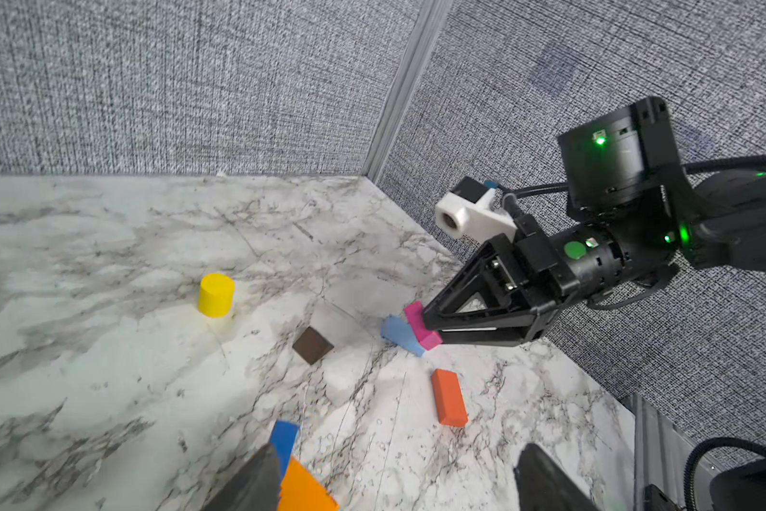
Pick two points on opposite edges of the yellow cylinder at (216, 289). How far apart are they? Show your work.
Real size ≈ 4.2 cm
Edge pixels: (213, 317), (219, 273)
Size in pixels = √((219 - 213)² + (317 - 273)²) = 44 px
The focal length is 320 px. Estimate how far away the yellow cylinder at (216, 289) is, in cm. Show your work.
Depth = focal length × real size / size in pixels = 320 × 4.2 / 44 = 30.5 cm
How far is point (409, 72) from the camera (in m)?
0.705
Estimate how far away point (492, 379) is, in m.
0.449
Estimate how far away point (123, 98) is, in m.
0.404
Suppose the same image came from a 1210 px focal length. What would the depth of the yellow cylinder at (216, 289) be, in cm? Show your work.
Depth = focal length × real size / size in pixels = 1210 × 4.2 / 44 = 115.5 cm
